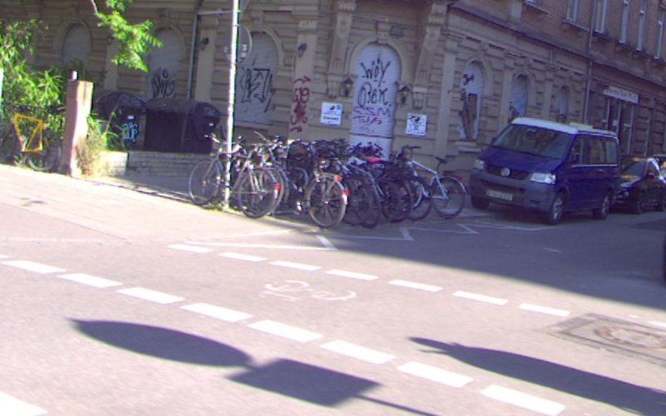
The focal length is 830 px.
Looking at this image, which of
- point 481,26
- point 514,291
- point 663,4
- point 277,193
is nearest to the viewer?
point 514,291

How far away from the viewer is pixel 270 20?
63.4 ft

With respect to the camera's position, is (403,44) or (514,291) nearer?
(514,291)

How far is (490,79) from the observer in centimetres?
2097

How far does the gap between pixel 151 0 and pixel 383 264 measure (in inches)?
585

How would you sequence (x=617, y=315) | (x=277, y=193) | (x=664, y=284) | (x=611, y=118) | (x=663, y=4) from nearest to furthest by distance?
(x=617, y=315)
(x=664, y=284)
(x=277, y=193)
(x=611, y=118)
(x=663, y=4)

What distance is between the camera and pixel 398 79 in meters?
19.1

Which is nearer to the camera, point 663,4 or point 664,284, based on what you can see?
point 664,284

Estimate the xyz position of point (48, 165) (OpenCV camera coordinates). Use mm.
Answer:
(-4813, -721, 14683)

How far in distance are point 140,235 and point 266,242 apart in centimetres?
150

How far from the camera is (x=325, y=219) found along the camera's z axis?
1300 cm

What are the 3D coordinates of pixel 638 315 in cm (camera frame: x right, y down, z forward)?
(302, 103, 797)

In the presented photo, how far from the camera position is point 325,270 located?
28.6ft

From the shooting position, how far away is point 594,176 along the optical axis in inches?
688

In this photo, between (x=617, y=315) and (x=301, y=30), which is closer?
(x=617, y=315)

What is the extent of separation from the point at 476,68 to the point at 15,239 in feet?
46.2

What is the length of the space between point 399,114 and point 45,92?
24.8 feet

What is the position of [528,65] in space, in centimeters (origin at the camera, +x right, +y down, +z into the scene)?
(552, -386, 2271)

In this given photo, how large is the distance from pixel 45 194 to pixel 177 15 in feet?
33.3

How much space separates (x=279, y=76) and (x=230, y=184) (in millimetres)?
7124

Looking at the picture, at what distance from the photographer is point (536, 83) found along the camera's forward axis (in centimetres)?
2353

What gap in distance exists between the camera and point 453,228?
1399 centimetres

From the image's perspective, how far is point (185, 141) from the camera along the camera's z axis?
1686 centimetres
